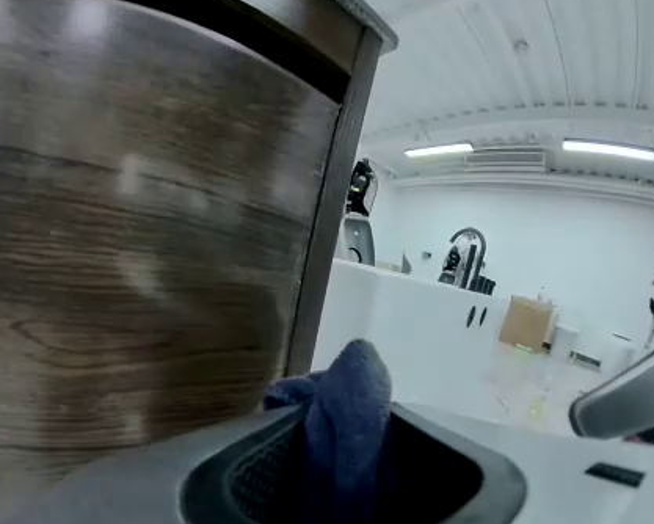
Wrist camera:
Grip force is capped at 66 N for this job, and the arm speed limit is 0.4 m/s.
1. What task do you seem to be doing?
Handling a blue cloth
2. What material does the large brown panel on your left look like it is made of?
Wood
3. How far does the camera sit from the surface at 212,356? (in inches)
Roughly 4.4 inches.
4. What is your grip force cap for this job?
My grip force is capped at 66 N.
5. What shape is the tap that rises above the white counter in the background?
Curved, like a hook
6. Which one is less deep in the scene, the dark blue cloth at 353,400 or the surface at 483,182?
The dark blue cloth at 353,400, by the look of it.
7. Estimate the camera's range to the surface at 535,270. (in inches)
It's about 116.5 inches away.
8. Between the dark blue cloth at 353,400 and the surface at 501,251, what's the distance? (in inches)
174.8 inches or so.
